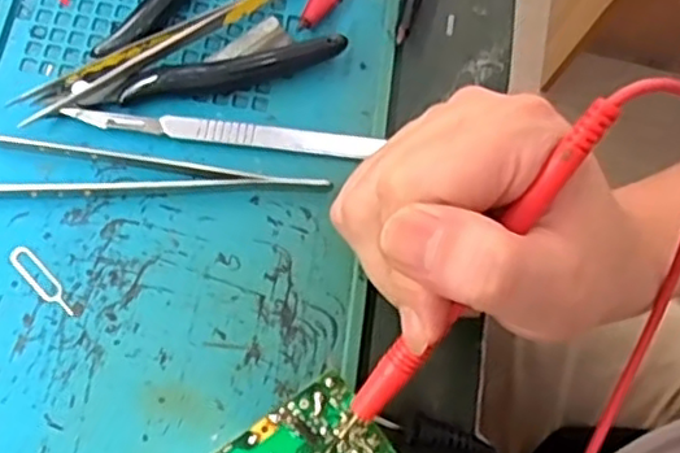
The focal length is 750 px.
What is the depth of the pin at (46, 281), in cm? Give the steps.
Opposite edges: (13, 249), (73, 317)
Actual size ≈ 3.3 cm
Apparent size = √((73 - 13)² + (317 - 249)²) = 91 px
Distance from the camera = focal length · actual size / apparent size = 750 · 3.3 / 91 = 27.2 cm
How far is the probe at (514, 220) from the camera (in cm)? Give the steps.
Opposite edges: (618, 100), (336, 443)
Actual size ≈ 12.7 cm
Apparent size = √((618 - 336)² + (443 - 100)²) = 444 px
Distance from the camera = focal length · actual size / apparent size = 750 · 12.7 / 444 = 21.5 cm
